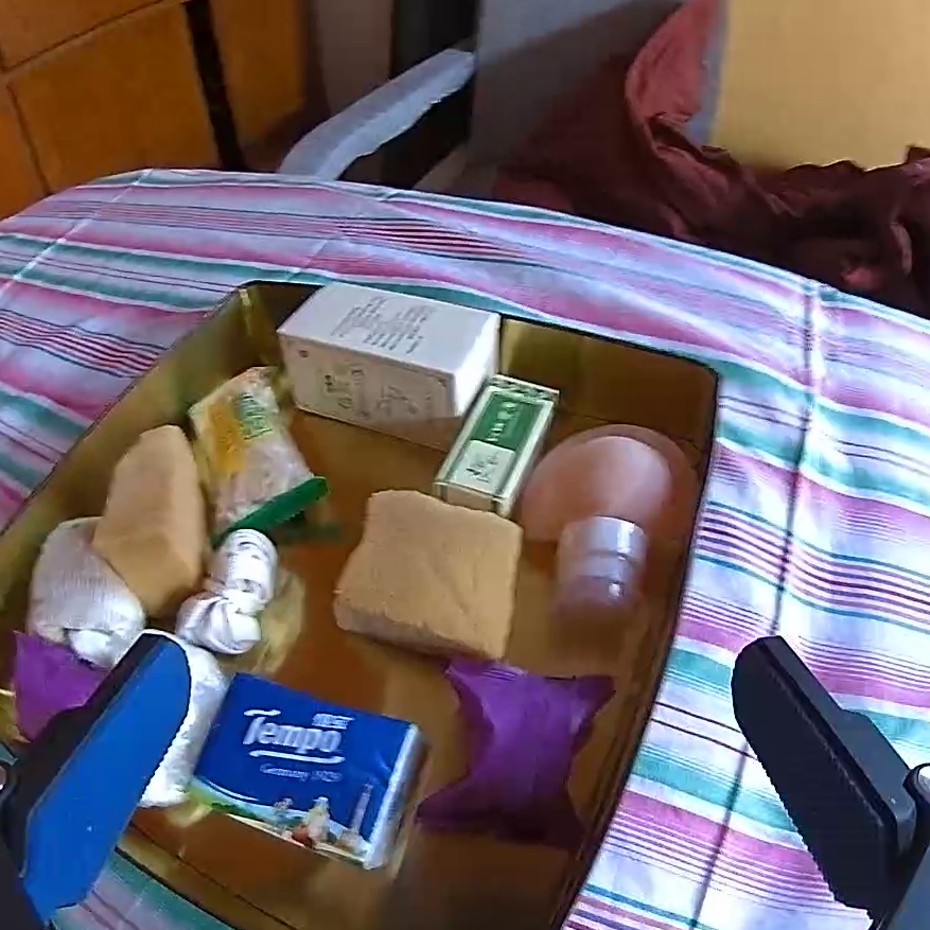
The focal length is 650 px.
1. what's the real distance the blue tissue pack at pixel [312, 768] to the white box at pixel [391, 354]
0.179 metres.
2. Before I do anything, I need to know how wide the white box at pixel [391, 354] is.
0.070 metres.
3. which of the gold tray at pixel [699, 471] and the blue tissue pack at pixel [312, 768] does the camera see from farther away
The gold tray.
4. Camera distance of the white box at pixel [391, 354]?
0.293 metres.
